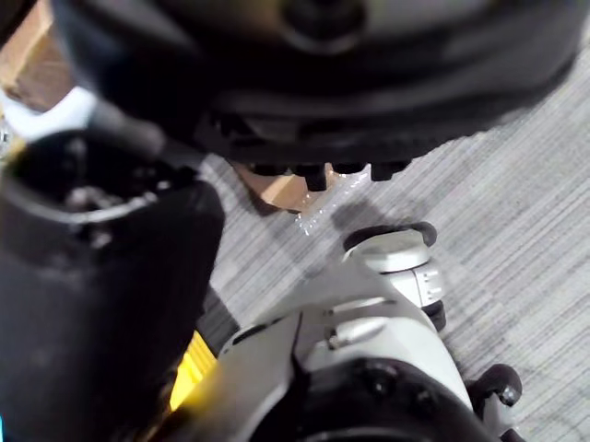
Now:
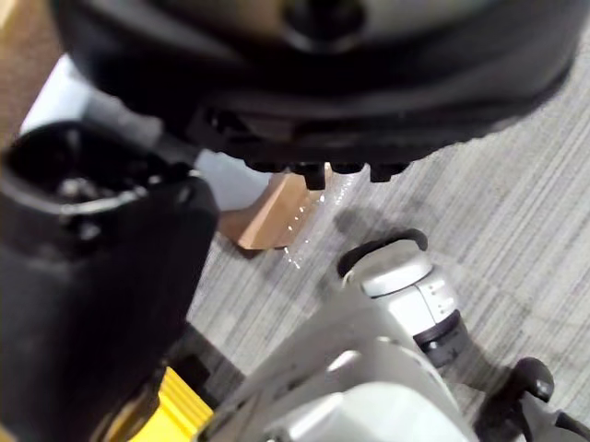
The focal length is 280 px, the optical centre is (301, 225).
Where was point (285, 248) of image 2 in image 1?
[299, 213]
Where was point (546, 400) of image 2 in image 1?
[510, 404]
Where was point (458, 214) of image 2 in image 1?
[474, 217]
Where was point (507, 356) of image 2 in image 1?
[484, 358]
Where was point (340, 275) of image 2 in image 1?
[344, 249]
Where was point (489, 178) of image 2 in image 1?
[514, 189]
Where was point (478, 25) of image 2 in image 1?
on the gripper
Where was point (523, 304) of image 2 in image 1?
[512, 314]
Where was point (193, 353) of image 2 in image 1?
hidden
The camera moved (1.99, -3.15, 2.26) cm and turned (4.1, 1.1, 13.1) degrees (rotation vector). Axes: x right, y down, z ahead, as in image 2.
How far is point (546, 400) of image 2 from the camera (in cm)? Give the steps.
Same point in image 1: (510, 404)
Lens distortion: small
With the camera's turn undone = (510, 404) rotated by (-4.1, -1.1, -13.1) degrees = (549, 376)
Parallax in y = 376 − 400 = -24 px
Pixels from centre = 376 − 225 = 151 px
Depth = (focal length × move down − pixels from centre × move ahead) ÷ parallax = (280 × (-3.15) − 151 × 2.26) ÷ (-24) = (-882 − 341.26) ÷ (-24) = -1223.26 ÷ (-24) = 51.0 cm
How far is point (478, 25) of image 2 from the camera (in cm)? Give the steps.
Same point in image 1: it moves with the camera, so can't triangulate
Estimated depth ≈ 3.8 cm
